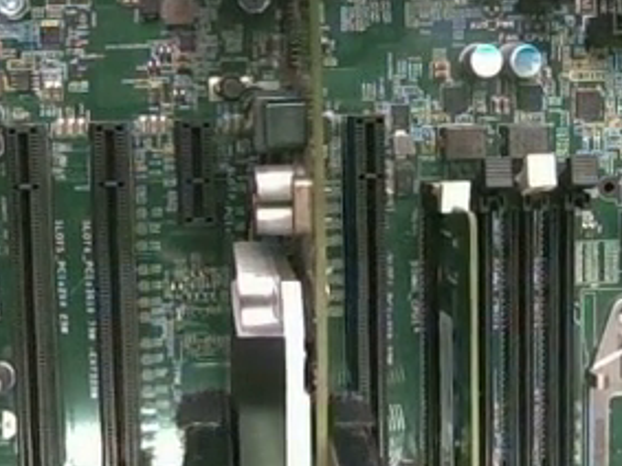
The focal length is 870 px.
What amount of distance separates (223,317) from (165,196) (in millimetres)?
33

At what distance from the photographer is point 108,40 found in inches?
8.11

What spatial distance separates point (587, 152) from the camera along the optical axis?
0.736 feet

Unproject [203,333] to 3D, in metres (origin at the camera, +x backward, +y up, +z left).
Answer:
(-0.219, -0.025, 0.027)

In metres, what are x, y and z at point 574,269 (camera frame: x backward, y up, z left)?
(-0.225, -0.008, -0.065)

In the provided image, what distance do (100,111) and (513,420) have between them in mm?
130

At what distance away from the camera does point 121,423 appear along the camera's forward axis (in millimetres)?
219

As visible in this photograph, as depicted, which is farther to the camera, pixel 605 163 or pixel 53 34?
pixel 605 163

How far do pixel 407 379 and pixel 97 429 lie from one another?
79 mm

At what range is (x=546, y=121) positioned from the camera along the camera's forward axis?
8.72 inches

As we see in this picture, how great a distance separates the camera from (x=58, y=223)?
211 mm

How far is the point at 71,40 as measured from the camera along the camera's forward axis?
205 millimetres

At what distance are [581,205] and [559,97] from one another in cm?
2.8

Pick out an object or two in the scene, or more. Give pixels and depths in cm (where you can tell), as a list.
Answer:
- gpu (273, 354)
- green motherboard (100, 58): 20.6 cm

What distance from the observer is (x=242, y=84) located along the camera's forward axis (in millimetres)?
211

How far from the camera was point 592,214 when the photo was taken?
8.93 inches
